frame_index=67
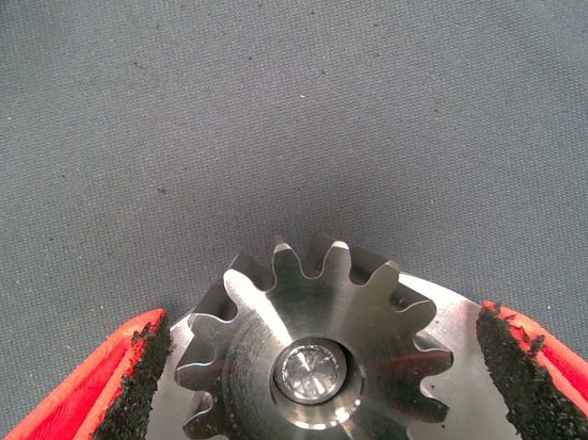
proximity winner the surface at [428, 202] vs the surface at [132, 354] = The surface at [132, 354].
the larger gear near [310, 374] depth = 7.9 centimeters.
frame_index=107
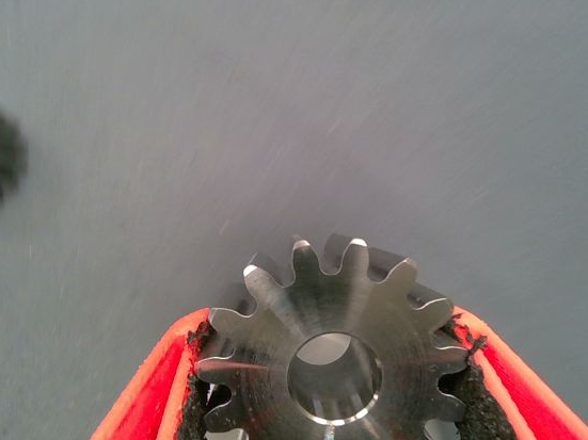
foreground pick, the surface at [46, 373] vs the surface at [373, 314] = The surface at [373, 314].
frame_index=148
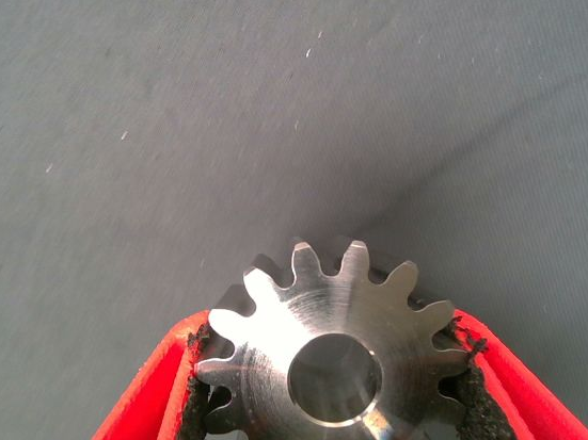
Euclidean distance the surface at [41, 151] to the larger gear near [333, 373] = 13.1 centimeters.
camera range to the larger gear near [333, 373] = 7.6 centimeters.
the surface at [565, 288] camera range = 14.4 centimeters.
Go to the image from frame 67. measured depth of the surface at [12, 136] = 10.5 centimeters.
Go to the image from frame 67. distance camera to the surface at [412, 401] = 7.6 centimeters.
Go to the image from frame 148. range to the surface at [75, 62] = 13.6 centimeters.
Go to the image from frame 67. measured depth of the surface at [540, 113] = 11.2 centimeters.
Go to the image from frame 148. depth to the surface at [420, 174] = 13.9 centimeters.
